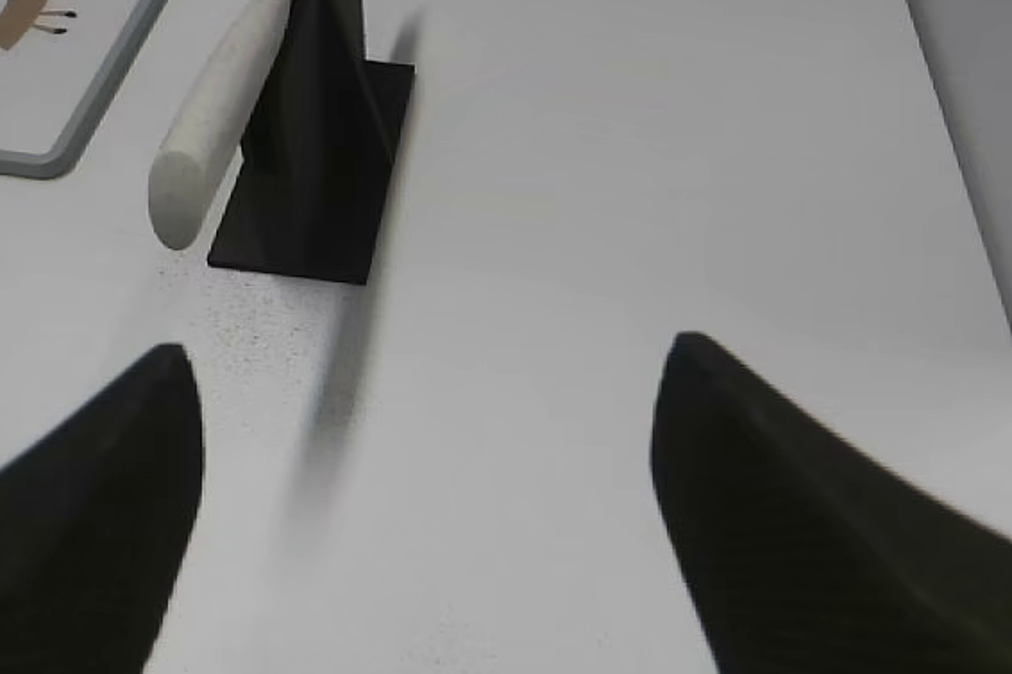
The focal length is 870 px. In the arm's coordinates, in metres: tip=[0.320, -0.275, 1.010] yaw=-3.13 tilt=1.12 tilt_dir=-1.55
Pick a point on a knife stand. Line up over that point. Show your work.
Knife stand: at (324, 145)
Spot straight below the gripper: below the picture
Gap right in the picture: about -0.052 m
Gap up in the picture: about 0.238 m
Picture right, in the arm's axes = (cos(yaw), sin(yaw)) = (cos(-3.13), sin(-3.13)) = (-1.000, -0.012)
Picture up, in the arm's axes = (-sin(yaw), cos(yaw)) = (0.012, -1.000)
Move = gap right * picture right + gap up * picture up = -0.052 * (-1.000, -0.012) + 0.238 * (0.012, -1.000) = (0.055, -0.237) m
New position = tip + move = (0.320, -0.275) + (0.055, -0.237) = (0.375, -0.512) m
Length of the move = sqrt(0.055^2 + (-0.237)^2) = 0.243 m
Already lined up (within 0.02 m)? 0.243 >= 0.02, so no
